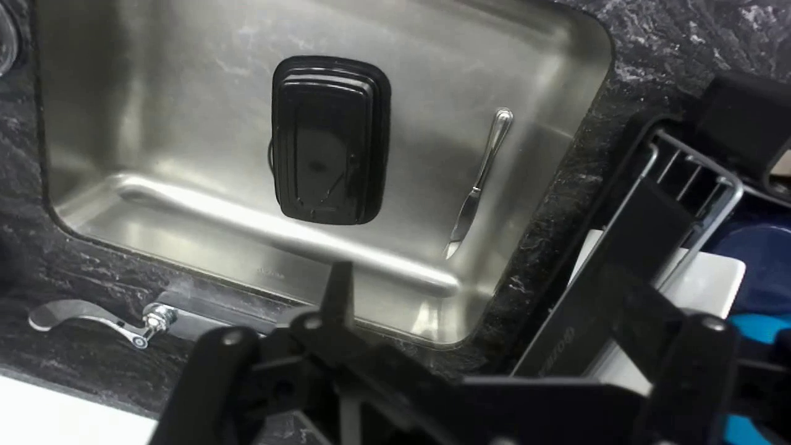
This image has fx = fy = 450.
Tell me how wide the upturned black container is. [centimeters]
15.1
Which object has the greater depth, the upturned black container or the pan?
upturned black container
Report the longest visible dimension of the upturned black container. [centimeters]
21.9
Any idea how far the upturned black container located at (x=328, y=142) is from the pan located at (x=764, y=324)? [centimeters]
46.0
Camera-to-knife range? [centimeters]
60.4
